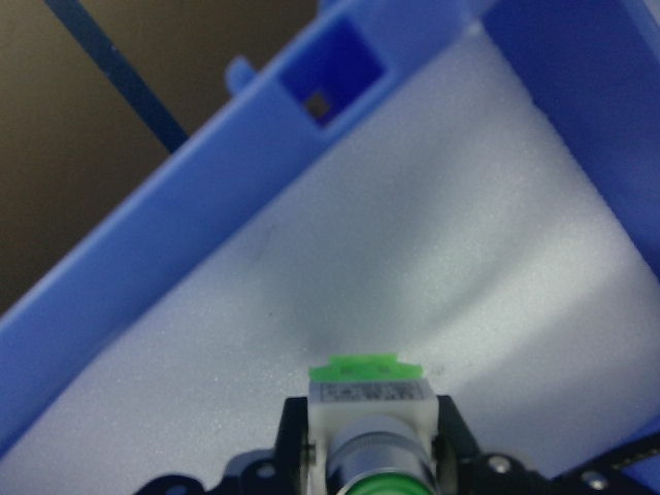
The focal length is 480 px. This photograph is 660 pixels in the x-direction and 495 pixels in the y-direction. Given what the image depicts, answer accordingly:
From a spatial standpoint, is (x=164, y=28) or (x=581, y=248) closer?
(x=164, y=28)

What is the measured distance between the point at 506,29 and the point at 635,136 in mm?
58

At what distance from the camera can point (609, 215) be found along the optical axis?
201mm

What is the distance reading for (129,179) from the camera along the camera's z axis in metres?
0.189

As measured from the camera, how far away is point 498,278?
0.204 metres

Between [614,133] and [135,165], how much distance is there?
177 mm

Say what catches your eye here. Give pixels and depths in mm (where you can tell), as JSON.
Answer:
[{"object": "blue bin", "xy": [155, 258]}, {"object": "button", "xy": [368, 434], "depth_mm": 134}]

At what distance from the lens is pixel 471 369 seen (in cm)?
21.3

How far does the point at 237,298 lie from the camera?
0.200m

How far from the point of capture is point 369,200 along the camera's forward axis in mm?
194

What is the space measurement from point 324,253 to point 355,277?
0.017 m

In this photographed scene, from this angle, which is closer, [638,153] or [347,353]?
[638,153]

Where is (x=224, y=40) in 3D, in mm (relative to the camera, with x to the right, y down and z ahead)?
(-41, -77, 179)

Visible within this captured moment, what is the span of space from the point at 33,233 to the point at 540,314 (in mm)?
216

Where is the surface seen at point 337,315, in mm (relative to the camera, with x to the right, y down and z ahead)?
(1, 29, 204)

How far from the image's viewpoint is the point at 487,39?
18.2cm

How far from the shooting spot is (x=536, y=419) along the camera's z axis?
0.722 feet
